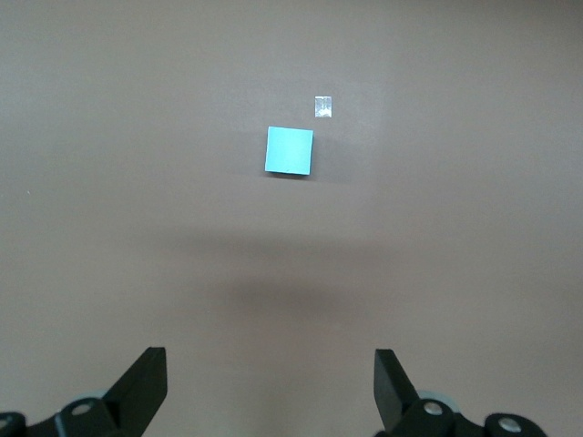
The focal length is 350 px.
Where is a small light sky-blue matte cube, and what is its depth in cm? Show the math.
Position in the image: (288, 155)
Opposite edges: (267, 149), (311, 152)
Size in the image = sqrt((311 - 267)**2 + (152 - 149)**2) = 44 px
Real size ~ 6.1 cm
Depth = focal length * real size / size in the image = 350 * 6.1 / 44 = 48.5 cm
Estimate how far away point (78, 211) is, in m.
0.557
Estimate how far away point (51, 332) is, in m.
0.595
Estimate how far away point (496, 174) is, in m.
0.537
